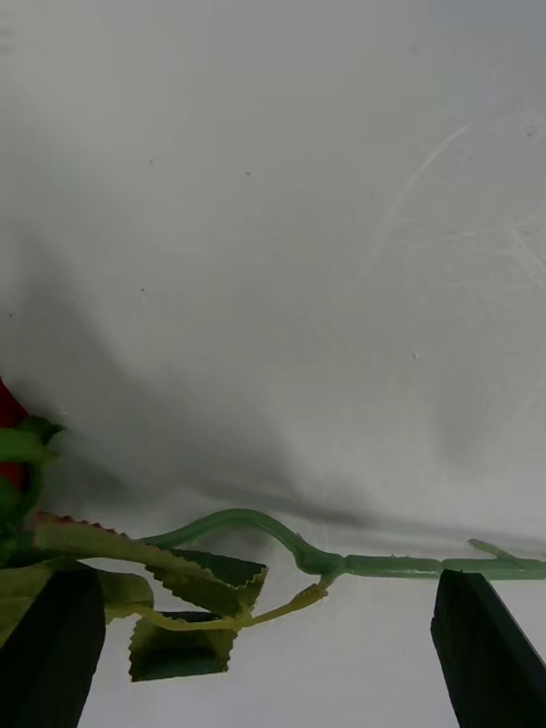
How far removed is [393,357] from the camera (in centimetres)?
11.9

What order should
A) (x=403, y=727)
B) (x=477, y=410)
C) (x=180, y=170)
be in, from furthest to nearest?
(x=403, y=727), (x=477, y=410), (x=180, y=170)

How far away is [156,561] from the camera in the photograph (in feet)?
0.342

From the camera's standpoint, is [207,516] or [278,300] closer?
[278,300]

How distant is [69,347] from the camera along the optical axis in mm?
118

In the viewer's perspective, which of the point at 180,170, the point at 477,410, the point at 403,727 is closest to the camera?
the point at 180,170

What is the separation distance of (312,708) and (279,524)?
0.087m

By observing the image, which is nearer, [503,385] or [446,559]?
[503,385]

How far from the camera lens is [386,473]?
0.131 meters

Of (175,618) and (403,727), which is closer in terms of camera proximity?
(175,618)

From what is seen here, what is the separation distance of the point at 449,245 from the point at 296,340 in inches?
1.75

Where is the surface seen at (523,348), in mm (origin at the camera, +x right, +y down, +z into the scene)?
(67, -4, 117)

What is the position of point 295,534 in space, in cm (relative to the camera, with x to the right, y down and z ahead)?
(0.8, 5.3, 13.8)

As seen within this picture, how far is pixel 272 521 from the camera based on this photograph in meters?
0.136

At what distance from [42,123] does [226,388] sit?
3.01 inches

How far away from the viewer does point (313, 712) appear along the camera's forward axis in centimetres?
16.7

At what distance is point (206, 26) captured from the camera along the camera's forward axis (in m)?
0.094

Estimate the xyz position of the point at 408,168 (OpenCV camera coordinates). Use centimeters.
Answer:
(3.2, -4.5, 10.3)

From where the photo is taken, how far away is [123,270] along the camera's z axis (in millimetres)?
111

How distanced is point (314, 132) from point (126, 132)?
4.3cm

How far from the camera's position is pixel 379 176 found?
0.339 feet

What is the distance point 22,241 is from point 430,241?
0.100m

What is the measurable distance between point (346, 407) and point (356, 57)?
0.274 ft
